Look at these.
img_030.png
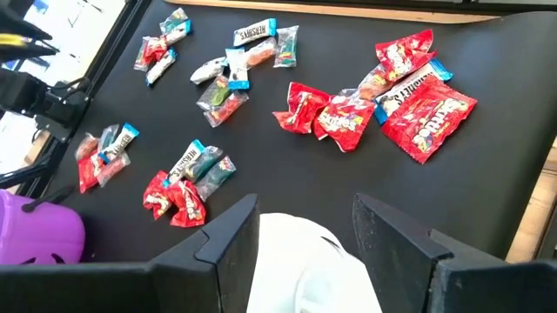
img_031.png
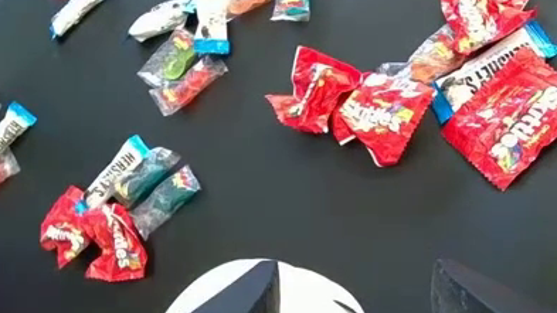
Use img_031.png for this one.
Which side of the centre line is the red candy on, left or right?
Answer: right
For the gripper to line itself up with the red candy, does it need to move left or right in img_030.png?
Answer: right
